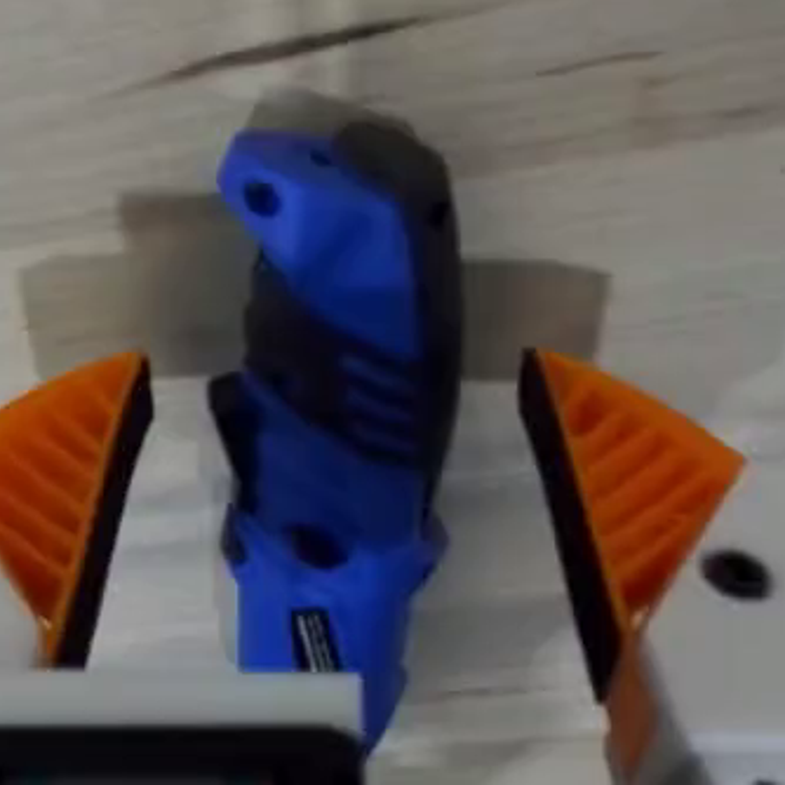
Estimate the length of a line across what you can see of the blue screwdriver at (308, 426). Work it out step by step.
Actual size ≈ 5.2 cm
Edge pixels: (218, 423), (450, 433)
Apparent size = √((450 − 218)² + (433 − 423)²) = 232 px
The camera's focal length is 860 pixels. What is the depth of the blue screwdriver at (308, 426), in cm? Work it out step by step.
Distance = focal length × actual size / apparent size = 860 × 5.2 / 232 = 19.3 cm
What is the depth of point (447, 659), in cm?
28.5
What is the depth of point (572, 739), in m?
0.311
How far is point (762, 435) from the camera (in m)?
0.233
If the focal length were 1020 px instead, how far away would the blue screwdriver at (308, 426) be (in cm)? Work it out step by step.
Distance = focal length × actual size / apparent size = 1020 × 5.2 / 232 = 22.9 cm
